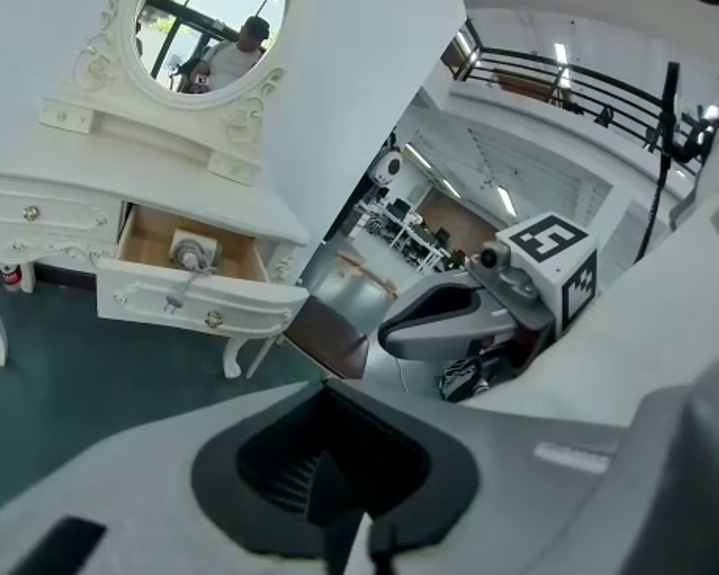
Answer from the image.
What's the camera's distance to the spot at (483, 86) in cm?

~226.9 centimeters

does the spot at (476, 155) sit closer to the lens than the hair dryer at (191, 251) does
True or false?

false

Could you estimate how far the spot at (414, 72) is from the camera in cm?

~87.1 centimeters

